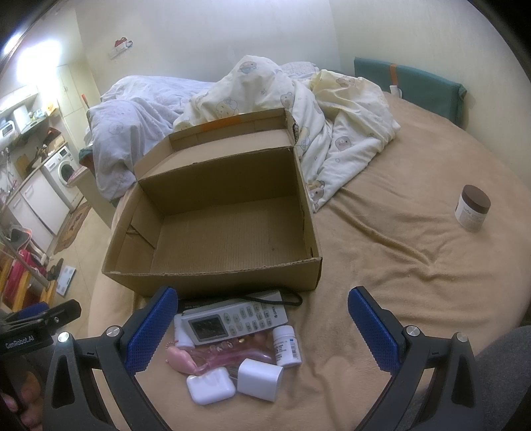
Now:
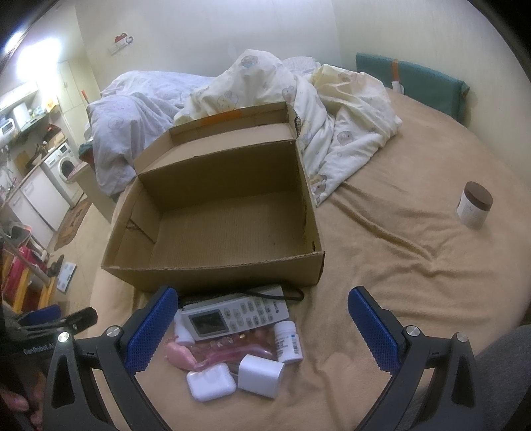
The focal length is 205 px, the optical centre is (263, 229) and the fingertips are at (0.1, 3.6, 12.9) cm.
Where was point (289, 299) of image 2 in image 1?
[287, 304]
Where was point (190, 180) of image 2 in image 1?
[190, 187]
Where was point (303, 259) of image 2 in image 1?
[301, 265]
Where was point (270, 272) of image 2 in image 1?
[268, 278]
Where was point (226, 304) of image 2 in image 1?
[225, 309]
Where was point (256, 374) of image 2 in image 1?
[255, 377]
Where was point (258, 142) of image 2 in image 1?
[257, 148]
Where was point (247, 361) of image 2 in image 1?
[246, 365]
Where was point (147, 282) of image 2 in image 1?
[148, 287]
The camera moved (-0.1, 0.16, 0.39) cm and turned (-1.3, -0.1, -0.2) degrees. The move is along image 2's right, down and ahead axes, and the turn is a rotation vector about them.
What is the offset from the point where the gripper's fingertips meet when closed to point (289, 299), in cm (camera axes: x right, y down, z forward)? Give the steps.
In image 1: (287, 304)
Lens distortion: small
With the camera's turn undone = (287, 304) rotated by (1.3, 0.1, 0.2) degrees = (287, 299)
Shift in x = 287 - 289 = -2 px, too small to triangulate
Estimated depth ≈ 22.4 cm
Right of the camera ≈ 2.9 cm
Down from the camera ≈ 8.1 cm
From the fingertips = (right, down, depth) - fingertips = (2.9, 8.1, 22.4) - (0.1, 3.6, 12.9) = (2.8, 4.5, 9.5) cm
Would the fingertips close on that exact spot? no
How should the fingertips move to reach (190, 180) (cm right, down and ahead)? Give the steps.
In image 1: (190, 187)
Lens distortion: small
With the camera's turn undone = (190, 187) rotated by (1.3, 0.1, 0.2) degrees = (190, 182)
Shift in y = 182 - 180 = 2 px, too small to triangulate
Estimated depth ≈ 32.8 cm
Right of the camera ≈ -12.6 cm
Down from the camera ≈ -8.4 cm
From the fingertips = (right, down, depth) - fingertips = (-12.6, -8.4, 32.8) - (0.1, 3.6, 12.9) = (-12.7, -12.0, 19.9) cm
Would the fingertips close on that exact spot? no
